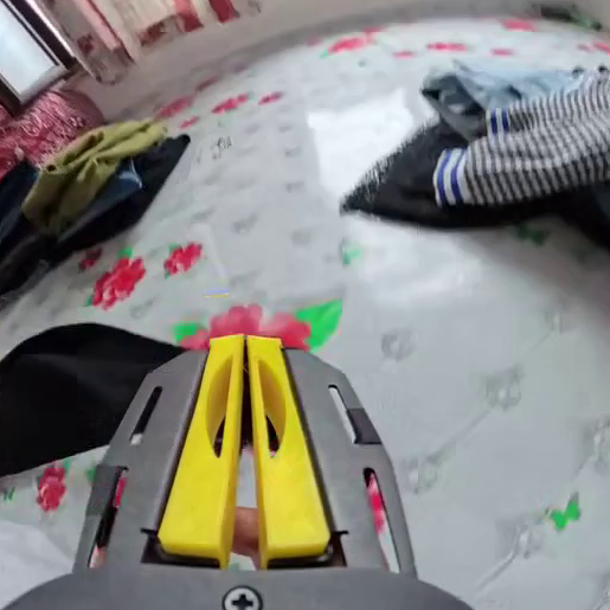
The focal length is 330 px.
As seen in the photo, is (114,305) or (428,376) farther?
(114,305)

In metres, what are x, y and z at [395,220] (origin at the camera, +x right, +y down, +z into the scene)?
(0.141, -0.130, 0.512)

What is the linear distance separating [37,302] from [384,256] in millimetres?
896

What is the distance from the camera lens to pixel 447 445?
0.31 metres

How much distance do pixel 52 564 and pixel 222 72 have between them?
6.435 ft

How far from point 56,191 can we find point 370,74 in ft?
3.14

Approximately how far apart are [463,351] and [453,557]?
0.21m

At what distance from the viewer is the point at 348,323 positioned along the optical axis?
423 millimetres

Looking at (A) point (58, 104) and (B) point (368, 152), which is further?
(A) point (58, 104)

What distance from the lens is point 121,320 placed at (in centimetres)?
56.2

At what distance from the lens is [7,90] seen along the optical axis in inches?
40.87

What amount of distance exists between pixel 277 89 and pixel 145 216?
0.67m

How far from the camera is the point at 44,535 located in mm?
329

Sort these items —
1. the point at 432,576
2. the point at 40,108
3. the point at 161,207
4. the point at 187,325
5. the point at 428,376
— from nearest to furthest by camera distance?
the point at 432,576 < the point at 428,376 < the point at 187,325 < the point at 161,207 < the point at 40,108

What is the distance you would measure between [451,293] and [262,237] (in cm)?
32.2

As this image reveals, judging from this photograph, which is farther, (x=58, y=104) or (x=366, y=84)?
(x=58, y=104)

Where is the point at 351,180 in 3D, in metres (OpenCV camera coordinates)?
(0.090, -0.228, 0.604)

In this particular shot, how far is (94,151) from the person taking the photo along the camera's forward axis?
0.64m

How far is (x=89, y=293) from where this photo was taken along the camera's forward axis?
66.5 cm

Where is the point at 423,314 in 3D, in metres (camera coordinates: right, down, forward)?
(0.146, 0.009, 0.404)

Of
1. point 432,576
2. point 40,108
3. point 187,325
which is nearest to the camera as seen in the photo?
point 432,576

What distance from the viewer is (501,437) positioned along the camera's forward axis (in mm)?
298

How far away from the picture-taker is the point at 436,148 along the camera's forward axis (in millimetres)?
589
